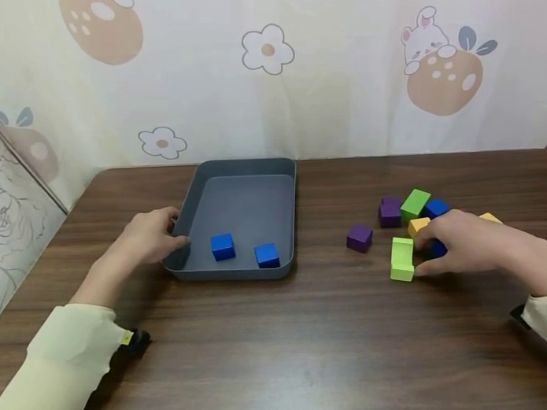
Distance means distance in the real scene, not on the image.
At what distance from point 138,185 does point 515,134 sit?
2.450 ft

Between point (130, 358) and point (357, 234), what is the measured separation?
34.2cm

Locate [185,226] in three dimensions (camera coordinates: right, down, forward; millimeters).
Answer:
(-146, 39, 636)

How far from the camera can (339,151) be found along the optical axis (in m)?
0.720

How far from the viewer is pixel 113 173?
0.772 metres

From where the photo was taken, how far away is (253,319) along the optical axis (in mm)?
495

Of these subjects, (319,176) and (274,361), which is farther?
(319,176)

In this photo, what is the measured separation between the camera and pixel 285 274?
0.536 metres

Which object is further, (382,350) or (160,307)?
(160,307)

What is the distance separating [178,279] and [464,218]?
40.3 cm

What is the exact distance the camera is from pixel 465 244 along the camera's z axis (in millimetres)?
414

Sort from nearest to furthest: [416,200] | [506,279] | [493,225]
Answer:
[493,225]
[506,279]
[416,200]

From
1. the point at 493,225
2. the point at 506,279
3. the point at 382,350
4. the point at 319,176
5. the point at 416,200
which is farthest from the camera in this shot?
the point at 319,176

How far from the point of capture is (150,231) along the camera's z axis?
1.650 feet

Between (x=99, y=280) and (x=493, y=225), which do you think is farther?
(x=99, y=280)

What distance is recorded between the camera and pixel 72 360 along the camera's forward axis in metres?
0.395

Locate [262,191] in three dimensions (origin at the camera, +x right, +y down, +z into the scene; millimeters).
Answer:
(-20, -28, 685)

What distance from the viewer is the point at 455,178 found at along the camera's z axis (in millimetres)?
642

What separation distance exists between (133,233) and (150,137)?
11.63 inches

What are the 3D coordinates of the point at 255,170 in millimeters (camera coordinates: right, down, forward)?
(-34, -76, 723)

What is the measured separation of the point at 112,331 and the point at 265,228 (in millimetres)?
268

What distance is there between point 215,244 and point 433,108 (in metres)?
0.461

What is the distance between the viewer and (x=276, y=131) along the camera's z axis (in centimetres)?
69.4
